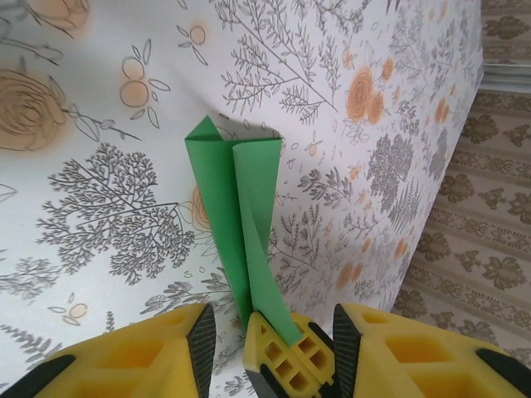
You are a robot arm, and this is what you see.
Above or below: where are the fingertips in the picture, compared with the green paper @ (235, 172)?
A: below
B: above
A
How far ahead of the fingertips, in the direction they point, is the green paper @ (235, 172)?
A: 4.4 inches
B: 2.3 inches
A
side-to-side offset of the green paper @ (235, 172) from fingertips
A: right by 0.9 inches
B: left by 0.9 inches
B
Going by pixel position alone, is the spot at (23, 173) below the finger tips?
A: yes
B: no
B
